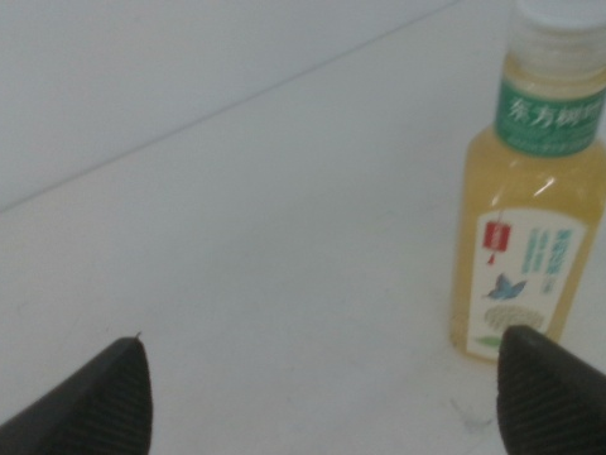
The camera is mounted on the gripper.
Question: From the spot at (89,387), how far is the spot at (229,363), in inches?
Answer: It comes to 10.9 in.

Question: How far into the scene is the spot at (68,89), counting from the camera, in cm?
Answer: Looks like 45.0 cm.

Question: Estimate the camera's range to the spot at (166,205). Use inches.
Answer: The depth is 19.2 in.

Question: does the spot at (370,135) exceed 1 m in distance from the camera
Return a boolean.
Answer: False

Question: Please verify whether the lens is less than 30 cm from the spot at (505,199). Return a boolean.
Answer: True

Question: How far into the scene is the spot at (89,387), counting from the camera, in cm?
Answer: Close to 9.2 cm.

